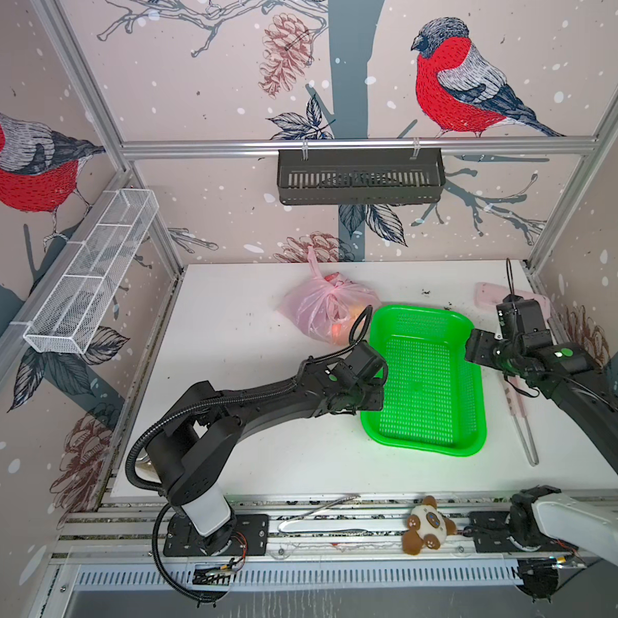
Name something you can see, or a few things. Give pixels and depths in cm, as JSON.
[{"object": "black hanging wire basket", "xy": [305, 177], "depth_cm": 97.4}, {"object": "plush panda toy", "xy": [427, 525], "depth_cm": 72.9}]
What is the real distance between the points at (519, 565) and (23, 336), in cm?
98.6
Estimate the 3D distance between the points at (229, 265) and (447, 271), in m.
0.745
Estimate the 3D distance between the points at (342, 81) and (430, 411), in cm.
81.4
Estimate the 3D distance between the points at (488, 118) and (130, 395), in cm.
117.9
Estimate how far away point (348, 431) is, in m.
0.894
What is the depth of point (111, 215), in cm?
89.8
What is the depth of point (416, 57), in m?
0.847
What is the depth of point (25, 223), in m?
0.701
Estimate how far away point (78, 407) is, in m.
0.825
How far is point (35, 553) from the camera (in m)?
0.691
